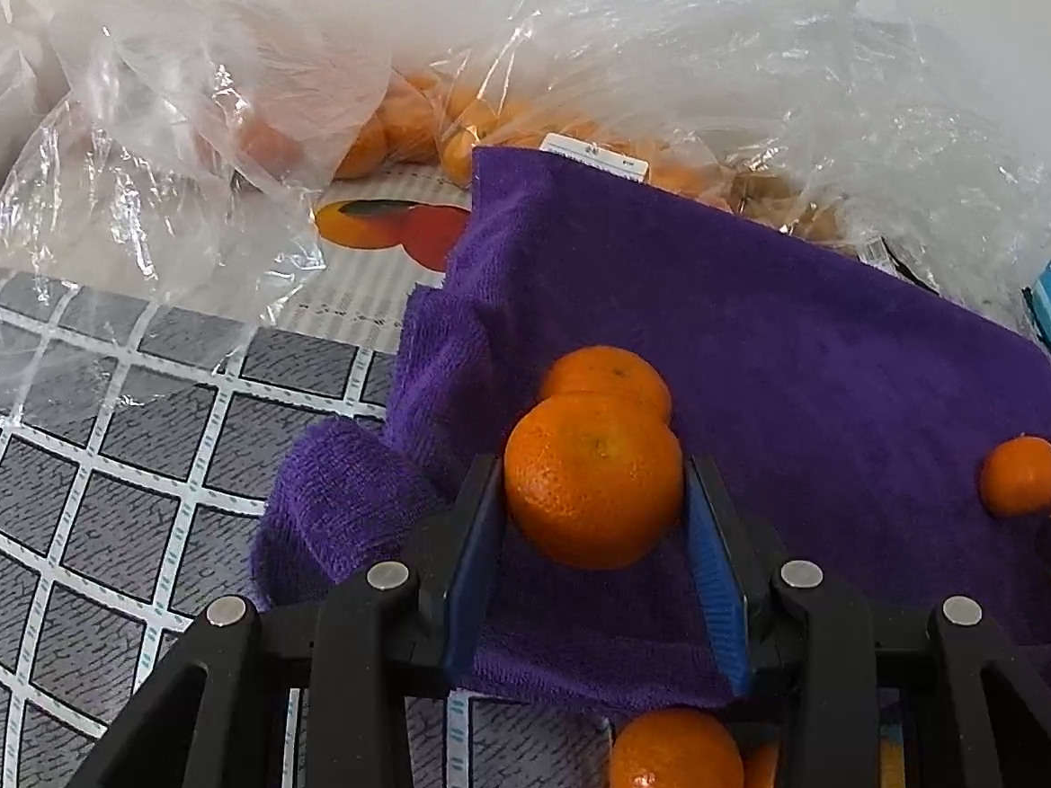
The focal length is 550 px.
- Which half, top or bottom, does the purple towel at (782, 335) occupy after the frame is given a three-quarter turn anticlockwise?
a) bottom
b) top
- a
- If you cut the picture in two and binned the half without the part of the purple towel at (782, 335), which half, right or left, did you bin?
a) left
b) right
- a
